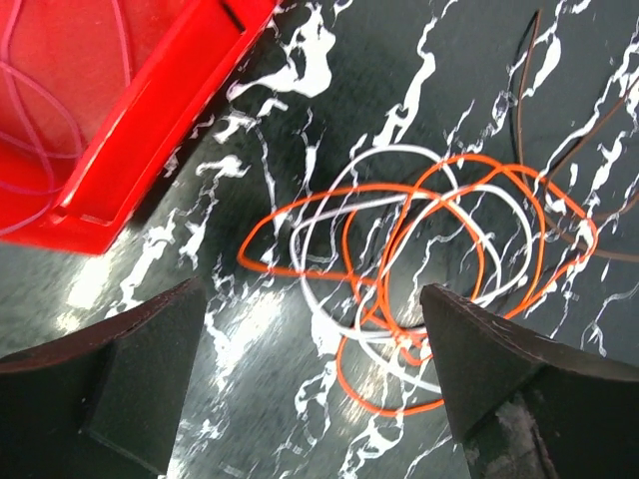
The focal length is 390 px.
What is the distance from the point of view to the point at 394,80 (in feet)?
0.63

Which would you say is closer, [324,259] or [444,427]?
[324,259]

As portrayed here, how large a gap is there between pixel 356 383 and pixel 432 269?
78 millimetres

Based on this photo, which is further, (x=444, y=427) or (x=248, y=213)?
(x=444, y=427)

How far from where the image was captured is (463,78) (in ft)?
0.65

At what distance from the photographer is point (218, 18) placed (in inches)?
5.23

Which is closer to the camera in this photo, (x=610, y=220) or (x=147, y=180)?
(x=147, y=180)

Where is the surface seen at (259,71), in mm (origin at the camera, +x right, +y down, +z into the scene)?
(-28, -79, 178)

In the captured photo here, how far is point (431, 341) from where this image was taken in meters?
0.14

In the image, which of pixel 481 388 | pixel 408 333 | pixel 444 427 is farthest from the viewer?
pixel 444 427

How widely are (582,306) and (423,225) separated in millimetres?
126

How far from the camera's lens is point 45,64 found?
159mm

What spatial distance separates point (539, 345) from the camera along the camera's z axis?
0.09m

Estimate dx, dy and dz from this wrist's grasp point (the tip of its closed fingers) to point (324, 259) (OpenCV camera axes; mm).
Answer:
(4, -11, 54)

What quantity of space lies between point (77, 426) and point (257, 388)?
0.481 ft

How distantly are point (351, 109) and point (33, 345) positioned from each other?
190mm

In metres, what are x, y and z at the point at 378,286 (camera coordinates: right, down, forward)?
(0.032, 0.024, 0.212)

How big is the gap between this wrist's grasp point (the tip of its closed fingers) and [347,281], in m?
0.06

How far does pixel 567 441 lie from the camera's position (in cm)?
6.4

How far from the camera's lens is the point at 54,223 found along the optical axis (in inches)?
5.08

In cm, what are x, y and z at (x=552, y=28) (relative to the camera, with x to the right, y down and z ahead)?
(12.2, -11.3, 20.3)

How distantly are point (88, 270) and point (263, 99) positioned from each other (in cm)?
11.5

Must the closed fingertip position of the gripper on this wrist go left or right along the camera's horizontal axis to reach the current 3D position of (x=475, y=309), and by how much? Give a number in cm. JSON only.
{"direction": "right", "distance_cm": 4.7}

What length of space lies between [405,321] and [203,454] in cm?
13.4

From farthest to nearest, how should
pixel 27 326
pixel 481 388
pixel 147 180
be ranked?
1. pixel 27 326
2. pixel 147 180
3. pixel 481 388

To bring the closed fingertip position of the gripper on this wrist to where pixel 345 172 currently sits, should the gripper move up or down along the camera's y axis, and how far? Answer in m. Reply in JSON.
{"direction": "up", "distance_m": 0.055}

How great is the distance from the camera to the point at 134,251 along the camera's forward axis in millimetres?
183
